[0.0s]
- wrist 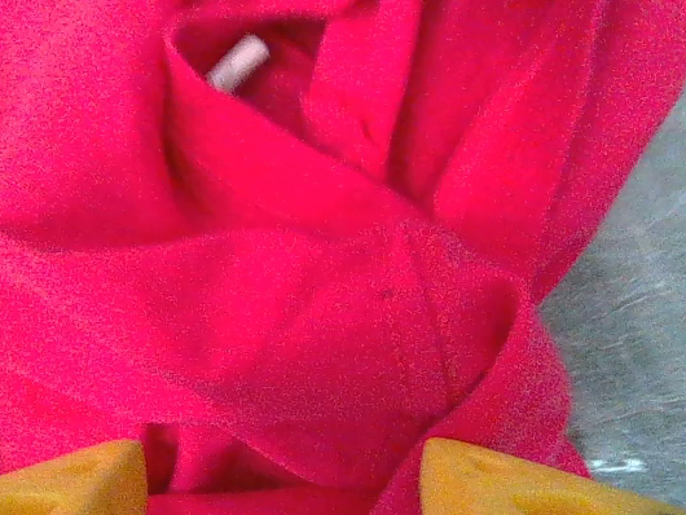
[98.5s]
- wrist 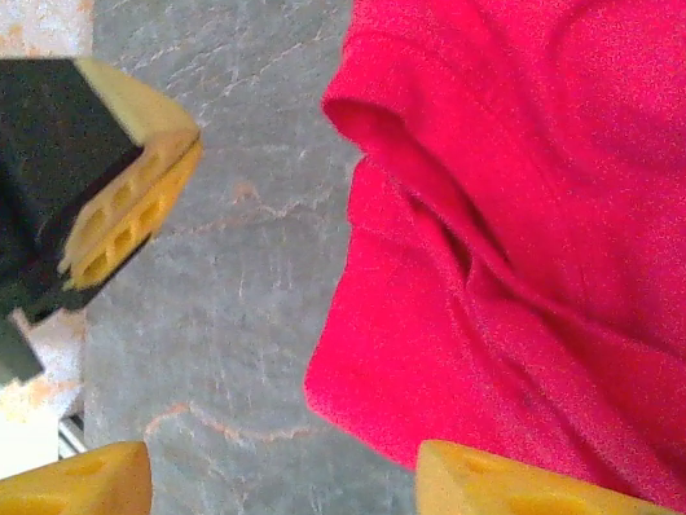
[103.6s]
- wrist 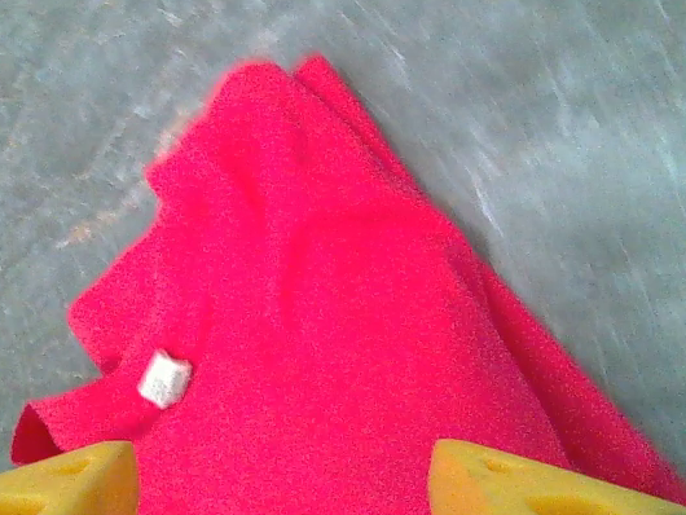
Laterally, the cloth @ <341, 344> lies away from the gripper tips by 2 cm to the right.
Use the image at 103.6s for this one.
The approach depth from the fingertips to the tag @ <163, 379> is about 11 cm.
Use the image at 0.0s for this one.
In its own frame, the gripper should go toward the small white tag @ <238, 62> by 1 cm to the left and 6 cm up.
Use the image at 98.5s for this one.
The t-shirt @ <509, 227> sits 11 cm from the gripper's fingertips.
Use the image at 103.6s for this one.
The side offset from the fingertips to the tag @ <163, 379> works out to 5 cm to the left.
